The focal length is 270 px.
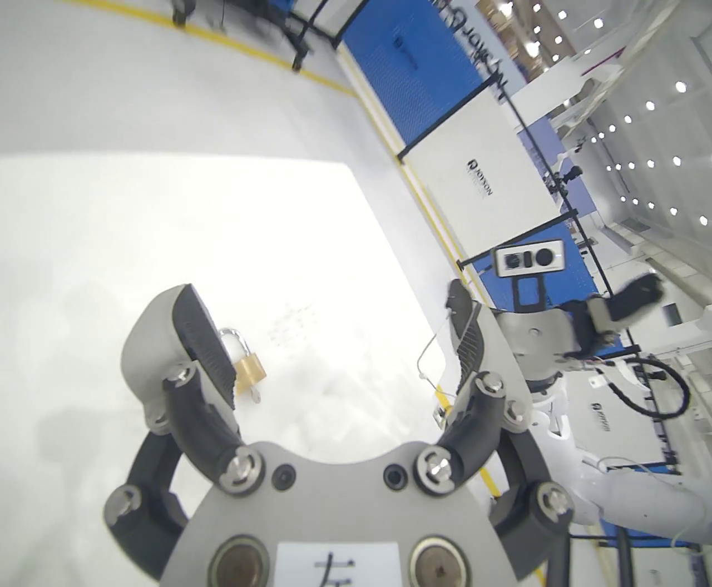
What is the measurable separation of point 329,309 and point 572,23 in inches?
251.86

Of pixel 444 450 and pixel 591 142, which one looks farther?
pixel 591 142

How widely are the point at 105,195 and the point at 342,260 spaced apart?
35.9 cm

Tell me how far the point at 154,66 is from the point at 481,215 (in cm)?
283.7

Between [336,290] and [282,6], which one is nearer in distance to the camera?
[336,290]

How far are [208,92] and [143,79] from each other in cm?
33.0

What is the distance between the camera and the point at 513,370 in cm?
9.1

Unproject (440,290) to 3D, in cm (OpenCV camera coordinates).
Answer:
(93.6, -2.8, 261.8)

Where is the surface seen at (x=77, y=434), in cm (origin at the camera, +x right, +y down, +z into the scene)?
(-22.2, 11.6, 20.2)

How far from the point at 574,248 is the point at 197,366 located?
3.29 metres

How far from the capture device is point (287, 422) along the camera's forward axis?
0.34 metres

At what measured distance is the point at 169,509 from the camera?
68 mm

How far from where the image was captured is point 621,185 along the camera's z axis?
4.47 m

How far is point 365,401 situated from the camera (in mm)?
446

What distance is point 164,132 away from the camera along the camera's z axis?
3.622 ft

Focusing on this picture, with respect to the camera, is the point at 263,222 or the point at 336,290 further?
the point at 336,290

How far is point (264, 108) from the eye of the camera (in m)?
1.65

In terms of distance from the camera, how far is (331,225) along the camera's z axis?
539 millimetres

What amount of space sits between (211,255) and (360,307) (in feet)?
0.91

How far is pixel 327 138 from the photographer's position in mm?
2069

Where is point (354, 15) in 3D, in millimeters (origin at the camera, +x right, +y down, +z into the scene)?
(91, -2970, 2646)

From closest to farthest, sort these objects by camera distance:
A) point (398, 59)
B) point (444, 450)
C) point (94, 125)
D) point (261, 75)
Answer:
point (444, 450) < point (94, 125) < point (261, 75) < point (398, 59)

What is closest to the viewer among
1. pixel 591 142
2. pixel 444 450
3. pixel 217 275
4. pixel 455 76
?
pixel 444 450
